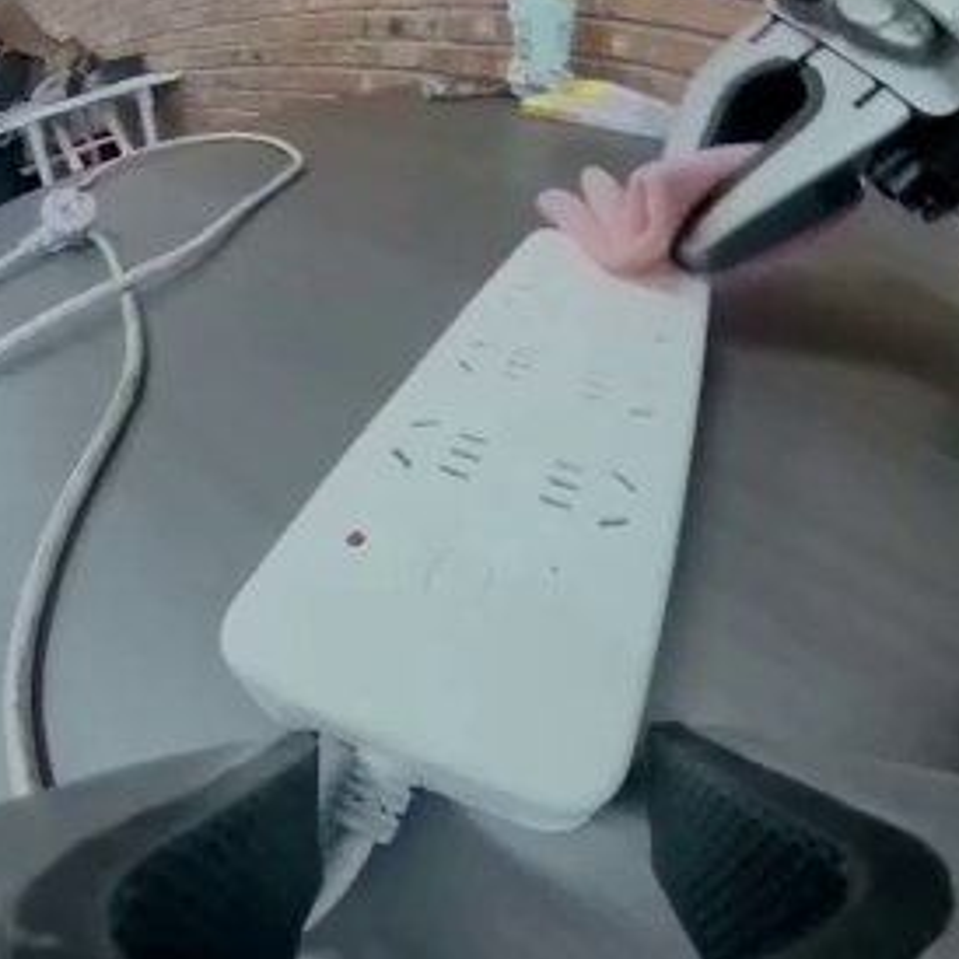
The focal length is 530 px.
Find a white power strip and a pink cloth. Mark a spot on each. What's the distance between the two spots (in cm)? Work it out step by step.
White power strip: at (463, 596), depth ≈ 10.6 cm
Pink cloth: at (628, 225), depth ≈ 19.4 cm
Difference across the image ≈ 13.8 cm
Depth difference = 19.4 - 10.6 = 8.8 cm
Straight-line distance = √(difference across the image² + depth difference²) = √(13.8² + 8.8²) = 16.4 cm
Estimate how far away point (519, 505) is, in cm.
12.3
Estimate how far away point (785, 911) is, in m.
0.05
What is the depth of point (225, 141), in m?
0.49
